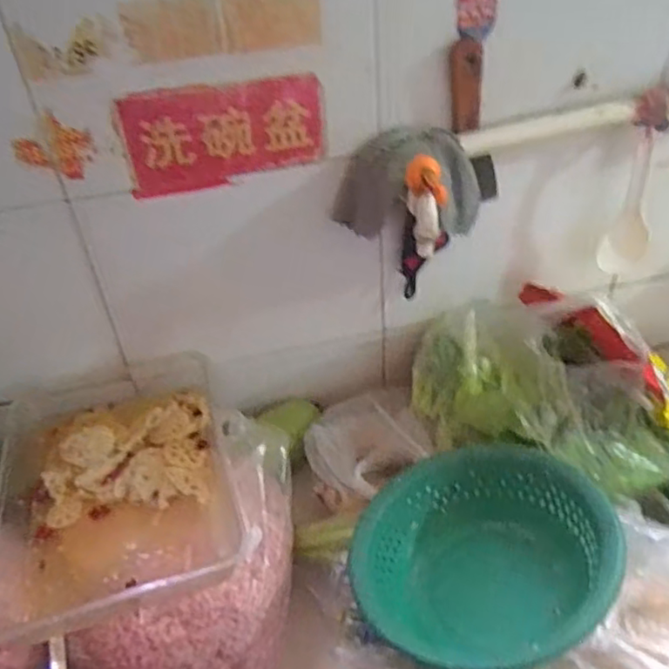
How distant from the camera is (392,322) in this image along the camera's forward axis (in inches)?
32.44

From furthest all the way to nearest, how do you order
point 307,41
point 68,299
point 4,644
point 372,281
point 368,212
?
point 68,299 → point 372,281 → point 368,212 → point 307,41 → point 4,644

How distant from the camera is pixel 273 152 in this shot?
2.102 ft

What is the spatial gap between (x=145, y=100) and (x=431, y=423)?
0.478m

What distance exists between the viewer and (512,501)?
0.637 meters

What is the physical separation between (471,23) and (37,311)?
0.765m

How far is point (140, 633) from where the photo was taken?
1.838 feet

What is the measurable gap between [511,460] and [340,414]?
226 millimetres

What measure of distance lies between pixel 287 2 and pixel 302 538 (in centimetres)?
55.2

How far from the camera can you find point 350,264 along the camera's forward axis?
76.3 cm

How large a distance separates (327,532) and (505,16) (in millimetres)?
577

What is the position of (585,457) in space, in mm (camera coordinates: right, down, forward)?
(262, 128, 651)

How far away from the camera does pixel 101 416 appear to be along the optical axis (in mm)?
753

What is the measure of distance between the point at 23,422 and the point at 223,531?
1.096 feet

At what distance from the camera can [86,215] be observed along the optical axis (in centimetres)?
63.0

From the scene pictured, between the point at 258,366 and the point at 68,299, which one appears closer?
the point at 258,366

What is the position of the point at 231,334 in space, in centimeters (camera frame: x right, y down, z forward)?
(-13.6, -0.1, 80.6)

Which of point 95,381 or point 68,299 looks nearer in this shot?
point 95,381

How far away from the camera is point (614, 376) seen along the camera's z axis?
2.120 ft

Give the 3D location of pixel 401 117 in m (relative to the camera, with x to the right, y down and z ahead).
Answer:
(0.070, -0.230, 0.646)

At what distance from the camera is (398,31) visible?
1.963 feet

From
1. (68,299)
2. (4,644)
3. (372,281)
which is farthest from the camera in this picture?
(68,299)

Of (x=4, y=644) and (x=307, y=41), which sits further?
(x=307, y=41)
